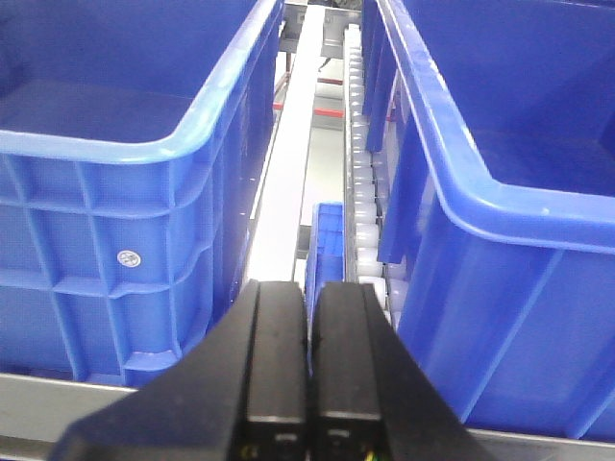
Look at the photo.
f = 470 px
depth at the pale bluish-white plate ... no pale bluish-white plate in this image
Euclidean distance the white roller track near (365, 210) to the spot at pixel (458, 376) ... 10 in
